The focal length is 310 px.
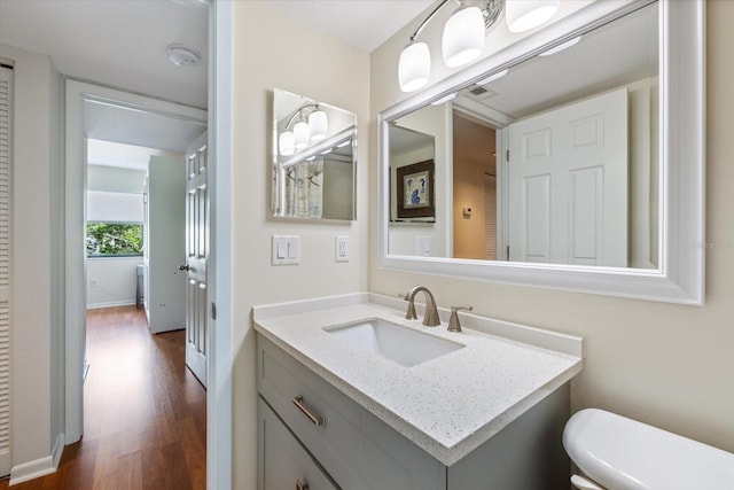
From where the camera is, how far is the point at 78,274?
1.80 metres

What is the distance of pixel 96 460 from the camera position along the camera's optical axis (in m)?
1.64

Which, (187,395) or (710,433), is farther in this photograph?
(187,395)

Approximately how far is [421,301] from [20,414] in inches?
79.8

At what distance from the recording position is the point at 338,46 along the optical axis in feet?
4.75

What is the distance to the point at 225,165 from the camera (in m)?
1.13

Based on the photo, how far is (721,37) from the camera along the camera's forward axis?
25.2 inches

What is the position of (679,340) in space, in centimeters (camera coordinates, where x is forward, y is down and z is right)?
(70, 22, 71)

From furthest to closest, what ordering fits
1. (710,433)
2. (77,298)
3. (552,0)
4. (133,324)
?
(133,324) > (77,298) > (552,0) > (710,433)

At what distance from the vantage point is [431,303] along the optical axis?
1139mm

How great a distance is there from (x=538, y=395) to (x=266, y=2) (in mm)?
1609

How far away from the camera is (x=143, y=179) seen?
547cm

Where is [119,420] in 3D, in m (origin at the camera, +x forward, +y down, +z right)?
(1.98, 1.13, -1.60)

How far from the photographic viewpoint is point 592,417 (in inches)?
28.2

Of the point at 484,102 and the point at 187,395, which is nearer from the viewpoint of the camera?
the point at 484,102

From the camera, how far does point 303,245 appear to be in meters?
1.33

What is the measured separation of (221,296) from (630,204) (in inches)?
50.3

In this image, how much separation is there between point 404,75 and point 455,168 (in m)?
0.41

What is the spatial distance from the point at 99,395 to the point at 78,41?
91.0 inches

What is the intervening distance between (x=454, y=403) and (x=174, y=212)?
4.23 metres

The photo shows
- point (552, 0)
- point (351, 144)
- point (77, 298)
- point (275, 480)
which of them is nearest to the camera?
point (552, 0)

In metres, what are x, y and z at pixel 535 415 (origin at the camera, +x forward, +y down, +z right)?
(0.72, 0.40, 0.40)
